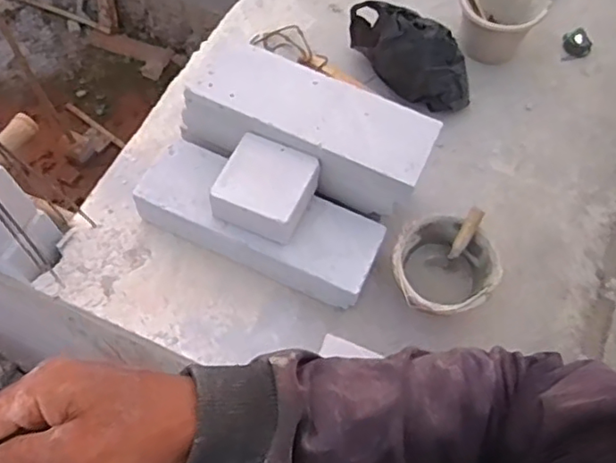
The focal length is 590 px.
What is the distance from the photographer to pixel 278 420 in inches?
12.12

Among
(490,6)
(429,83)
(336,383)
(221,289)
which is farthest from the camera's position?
(490,6)

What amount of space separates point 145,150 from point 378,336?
820mm

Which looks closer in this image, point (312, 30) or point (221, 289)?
point (221, 289)

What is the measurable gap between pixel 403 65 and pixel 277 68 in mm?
416

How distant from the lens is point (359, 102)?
1398mm

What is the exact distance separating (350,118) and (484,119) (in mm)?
590

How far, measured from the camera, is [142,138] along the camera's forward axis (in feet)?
5.573

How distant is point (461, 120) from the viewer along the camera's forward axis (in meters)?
1.751

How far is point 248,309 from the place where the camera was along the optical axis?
1.470 metres

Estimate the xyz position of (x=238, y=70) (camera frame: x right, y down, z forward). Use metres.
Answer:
(-0.163, -0.381, 1.403)

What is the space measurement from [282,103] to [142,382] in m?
1.134

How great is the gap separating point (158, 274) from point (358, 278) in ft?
1.675

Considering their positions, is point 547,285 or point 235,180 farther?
point 547,285

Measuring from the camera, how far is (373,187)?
1.396m

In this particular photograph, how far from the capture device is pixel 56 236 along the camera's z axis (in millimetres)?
1543

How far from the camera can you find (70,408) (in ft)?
0.954

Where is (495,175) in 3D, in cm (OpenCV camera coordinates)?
(53.4, -15.9, 168.8)

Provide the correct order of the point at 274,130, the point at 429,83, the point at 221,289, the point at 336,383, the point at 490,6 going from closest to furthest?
the point at 336,383 → the point at 274,130 → the point at 221,289 → the point at 429,83 → the point at 490,6

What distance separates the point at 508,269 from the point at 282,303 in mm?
592

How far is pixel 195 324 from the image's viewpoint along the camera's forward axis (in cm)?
144.5

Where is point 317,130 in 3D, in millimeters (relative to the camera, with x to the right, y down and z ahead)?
(21, -229, 1353)

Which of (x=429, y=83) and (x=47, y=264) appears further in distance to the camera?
(x=429, y=83)
